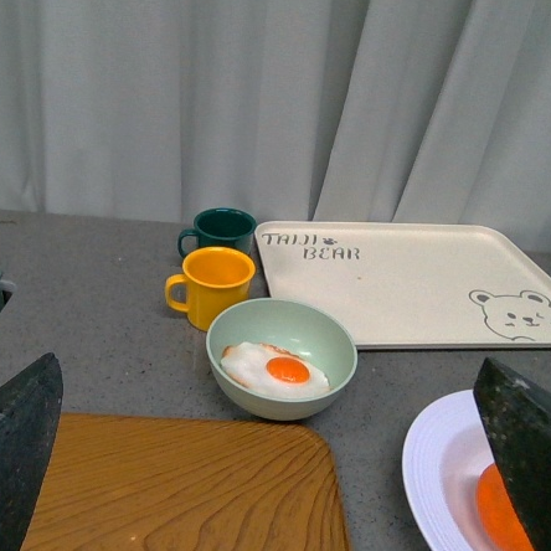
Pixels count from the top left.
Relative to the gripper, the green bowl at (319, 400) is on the right.
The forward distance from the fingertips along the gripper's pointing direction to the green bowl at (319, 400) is 22.2 cm.
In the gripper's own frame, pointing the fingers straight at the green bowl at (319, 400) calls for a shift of 7.2 cm right and 21.8 cm down.
